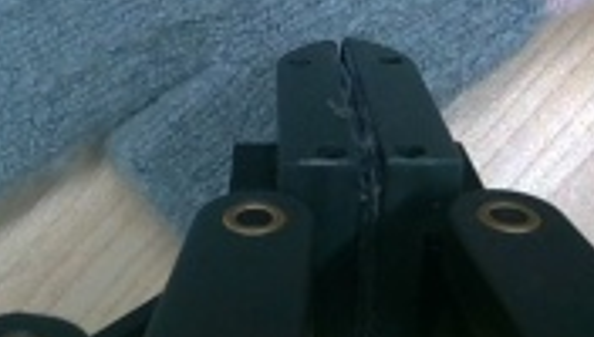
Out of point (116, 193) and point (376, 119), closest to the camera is point (376, 119).
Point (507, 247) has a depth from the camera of 68 mm.
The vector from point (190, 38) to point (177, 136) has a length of 15 mm.
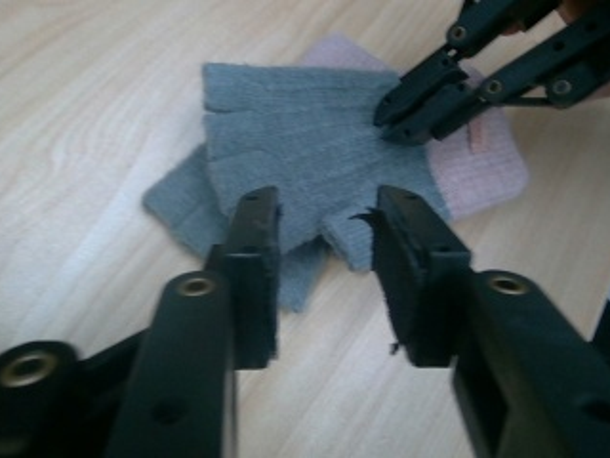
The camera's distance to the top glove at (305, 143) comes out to 202 mm.
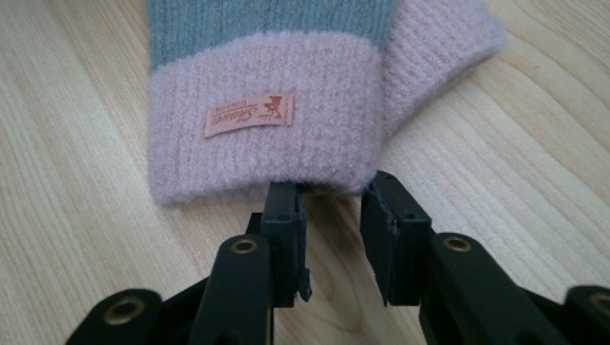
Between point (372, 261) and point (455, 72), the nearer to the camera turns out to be point (372, 261).
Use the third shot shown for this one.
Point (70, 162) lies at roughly 123 mm from the camera.
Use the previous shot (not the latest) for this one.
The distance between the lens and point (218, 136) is 186 mm.
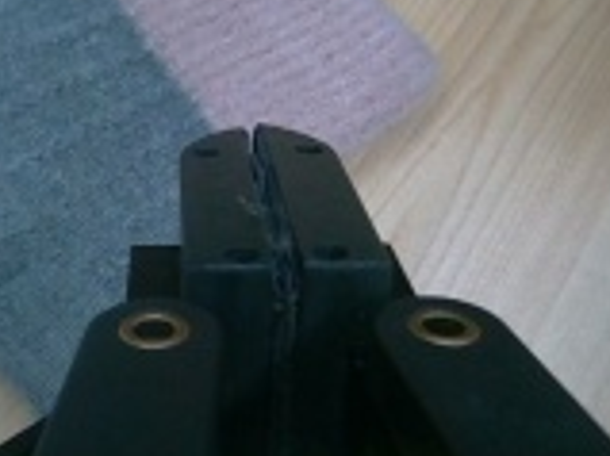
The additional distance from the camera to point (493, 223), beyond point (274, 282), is 122 mm.
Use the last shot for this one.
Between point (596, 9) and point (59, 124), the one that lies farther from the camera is point (596, 9).
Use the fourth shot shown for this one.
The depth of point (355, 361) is 81 mm.
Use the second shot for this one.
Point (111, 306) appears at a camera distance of 182 mm.
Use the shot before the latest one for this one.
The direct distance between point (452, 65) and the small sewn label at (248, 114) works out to 77 mm.
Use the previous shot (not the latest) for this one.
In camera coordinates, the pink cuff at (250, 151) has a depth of 97 mm.
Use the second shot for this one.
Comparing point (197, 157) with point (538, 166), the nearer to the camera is point (197, 157).
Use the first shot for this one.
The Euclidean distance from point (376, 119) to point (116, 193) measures 46 mm.
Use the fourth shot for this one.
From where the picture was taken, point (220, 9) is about 193 mm away.
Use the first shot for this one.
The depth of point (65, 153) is 108 mm.
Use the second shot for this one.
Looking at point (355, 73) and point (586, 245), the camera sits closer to point (355, 73).
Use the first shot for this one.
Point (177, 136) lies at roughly 104 mm from the camera.
